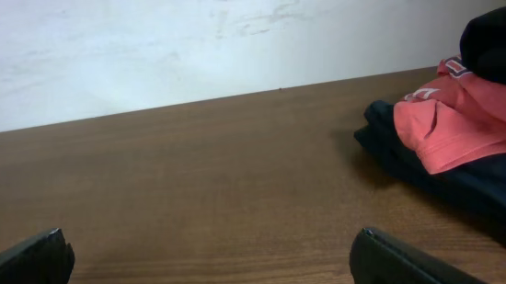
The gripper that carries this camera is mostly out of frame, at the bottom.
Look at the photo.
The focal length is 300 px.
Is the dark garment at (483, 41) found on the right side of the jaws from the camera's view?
yes
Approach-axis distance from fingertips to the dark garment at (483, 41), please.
~8.5 in
